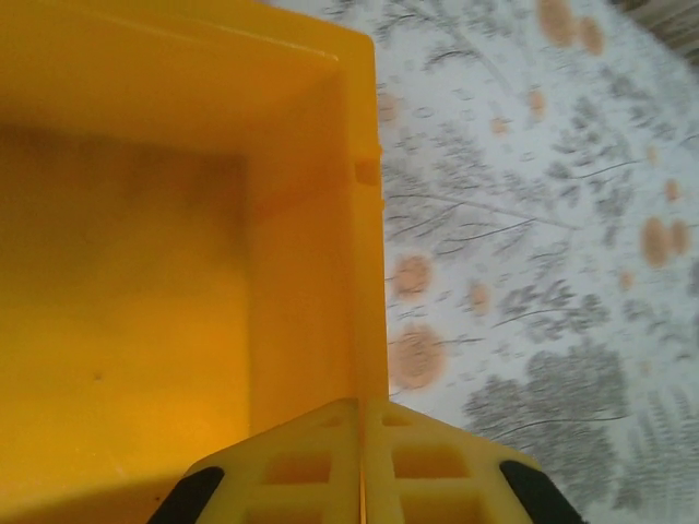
Which object has the greater depth, the point at x=258, y=231 or the point at x=416, y=445?
point at x=258, y=231
If I'm looking through this camera, how far away is the orange-yellow bin at x=165, y=272 (inches)? Roughly is fine.
6
Report the point-to-point distance between the orange-yellow bin at x=165, y=272 and the point at x=21, y=472. Answer in inches. Roughly is fine.
3
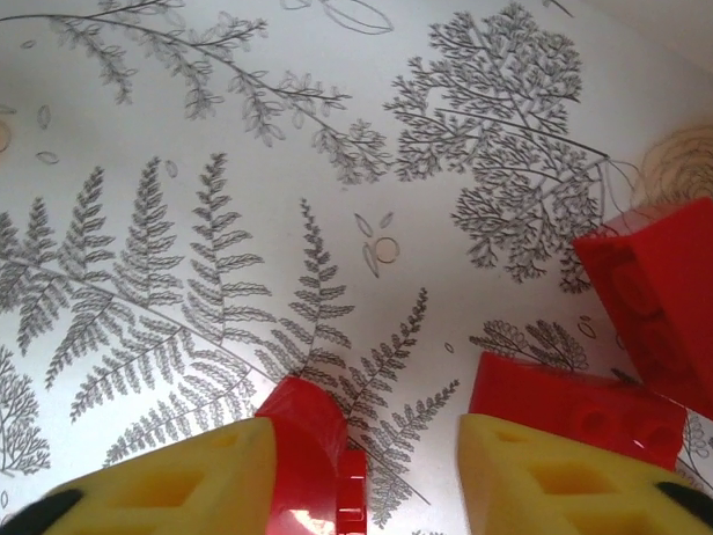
Which object has the greater depth, the desk at x=220, y=126 or the red brick at x=302, y=432?
desk
If I'm looking through this camera, how far away is the point at x=110, y=250 (inches)? Roughly is fine.
5
Report the point-to-point distance between the desk at x=220, y=126 and the red brick at x=302, y=432. Answer in inches. Roughly is fine.
4
